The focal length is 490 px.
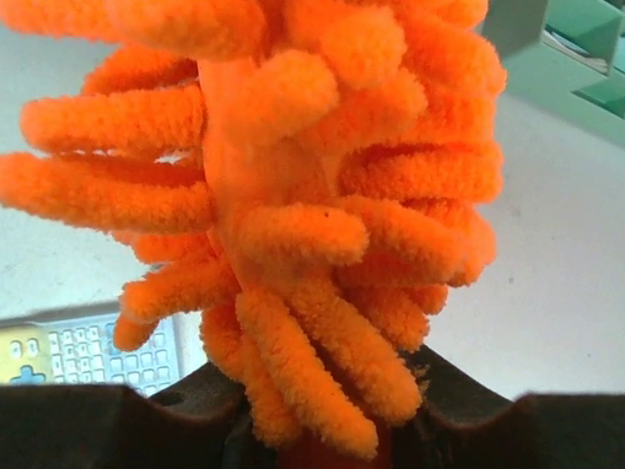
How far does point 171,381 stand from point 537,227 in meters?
0.394

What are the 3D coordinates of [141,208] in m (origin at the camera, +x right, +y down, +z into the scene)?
(-0.025, -0.004, 0.074)

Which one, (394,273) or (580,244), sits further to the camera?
(580,244)

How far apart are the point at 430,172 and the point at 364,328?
0.089 feet

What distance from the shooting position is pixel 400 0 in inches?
2.77

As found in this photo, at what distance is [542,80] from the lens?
458 mm

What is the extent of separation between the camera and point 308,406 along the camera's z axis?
0.237 ft

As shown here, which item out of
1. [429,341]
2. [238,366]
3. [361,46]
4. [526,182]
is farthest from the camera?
[526,182]

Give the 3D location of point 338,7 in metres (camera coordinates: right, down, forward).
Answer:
(0.004, -0.030, 0.066)

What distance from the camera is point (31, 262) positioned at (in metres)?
0.366

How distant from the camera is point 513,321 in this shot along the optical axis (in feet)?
1.634

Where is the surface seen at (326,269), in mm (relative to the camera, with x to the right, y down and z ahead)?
(2, 6, 77)

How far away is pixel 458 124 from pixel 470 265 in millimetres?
23

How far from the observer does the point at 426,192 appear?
0.078 m

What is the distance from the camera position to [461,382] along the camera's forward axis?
81mm

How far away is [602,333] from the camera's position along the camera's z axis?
1.761ft

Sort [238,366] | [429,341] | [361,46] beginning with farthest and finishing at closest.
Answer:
[429,341] → [238,366] → [361,46]

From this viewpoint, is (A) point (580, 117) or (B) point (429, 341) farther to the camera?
(A) point (580, 117)

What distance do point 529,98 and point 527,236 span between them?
5.63 inches

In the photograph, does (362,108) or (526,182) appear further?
(526,182)

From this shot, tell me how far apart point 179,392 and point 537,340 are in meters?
0.511

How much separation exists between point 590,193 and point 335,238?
56.1 cm

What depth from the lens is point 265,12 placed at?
68 millimetres
